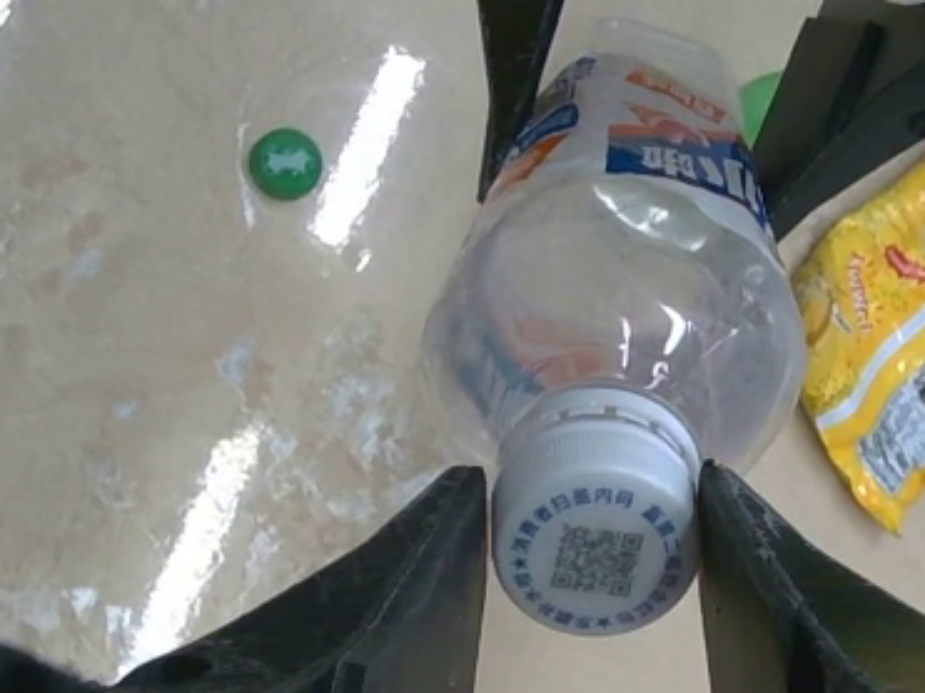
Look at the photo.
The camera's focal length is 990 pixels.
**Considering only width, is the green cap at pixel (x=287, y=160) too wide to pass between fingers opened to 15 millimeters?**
yes

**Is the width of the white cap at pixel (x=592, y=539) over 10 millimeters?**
yes

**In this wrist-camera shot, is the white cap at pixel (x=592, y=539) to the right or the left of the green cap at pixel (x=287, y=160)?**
right

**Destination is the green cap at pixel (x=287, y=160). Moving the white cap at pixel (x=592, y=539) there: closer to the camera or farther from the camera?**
farther

